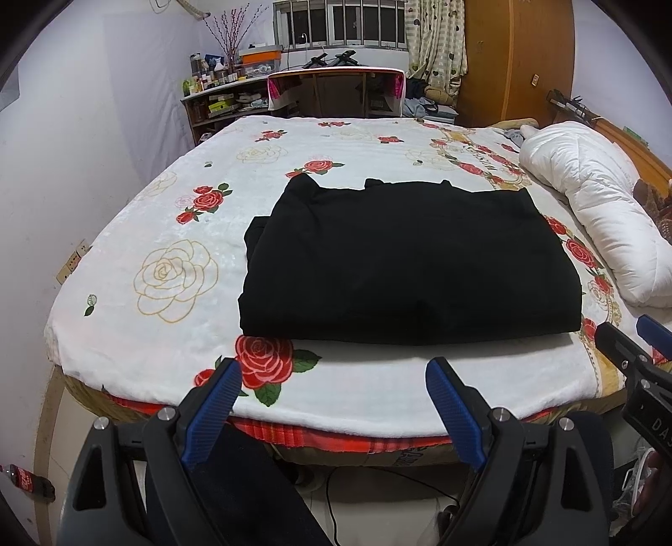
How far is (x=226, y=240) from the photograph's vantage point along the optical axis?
0.479 m

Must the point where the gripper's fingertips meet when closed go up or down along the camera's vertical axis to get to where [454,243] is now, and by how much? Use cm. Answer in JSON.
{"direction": "up", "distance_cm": 9.4}

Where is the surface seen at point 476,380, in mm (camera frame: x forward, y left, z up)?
(286, -189, -121)

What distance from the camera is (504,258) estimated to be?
30.1cm

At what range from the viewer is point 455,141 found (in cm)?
94.2

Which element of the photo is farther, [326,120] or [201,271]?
[326,120]

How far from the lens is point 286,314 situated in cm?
29.2

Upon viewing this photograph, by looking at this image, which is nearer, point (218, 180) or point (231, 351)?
point (231, 351)

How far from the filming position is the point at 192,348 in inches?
12.83

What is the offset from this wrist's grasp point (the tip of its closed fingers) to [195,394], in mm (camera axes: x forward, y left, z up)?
(-51, 50, -4)

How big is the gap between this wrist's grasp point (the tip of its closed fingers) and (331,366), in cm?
19.5

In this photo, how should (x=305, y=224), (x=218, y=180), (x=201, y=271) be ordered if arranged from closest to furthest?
(x=305, y=224) < (x=201, y=271) < (x=218, y=180)

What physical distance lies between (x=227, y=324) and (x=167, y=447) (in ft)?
1.048

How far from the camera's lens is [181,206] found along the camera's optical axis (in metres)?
0.553

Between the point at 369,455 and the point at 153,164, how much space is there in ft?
6.003

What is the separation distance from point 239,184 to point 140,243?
316 mm

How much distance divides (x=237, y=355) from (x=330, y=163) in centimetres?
62.0

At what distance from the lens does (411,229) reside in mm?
333

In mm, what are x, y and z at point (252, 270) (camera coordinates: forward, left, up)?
(316, 101, 23)

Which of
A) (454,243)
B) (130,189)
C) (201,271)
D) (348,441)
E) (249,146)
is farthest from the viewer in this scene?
(130,189)

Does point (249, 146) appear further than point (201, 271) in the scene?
Yes

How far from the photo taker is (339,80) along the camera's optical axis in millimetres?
1388

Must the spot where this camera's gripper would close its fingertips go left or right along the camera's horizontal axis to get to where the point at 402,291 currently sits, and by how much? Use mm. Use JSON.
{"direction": "right", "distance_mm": 79}

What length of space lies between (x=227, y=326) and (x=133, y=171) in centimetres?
144.8

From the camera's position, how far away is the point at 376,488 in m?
0.487

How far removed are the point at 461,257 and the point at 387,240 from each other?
0.098m

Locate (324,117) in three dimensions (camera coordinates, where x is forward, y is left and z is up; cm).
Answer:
(160.8, 5.9, 126.7)
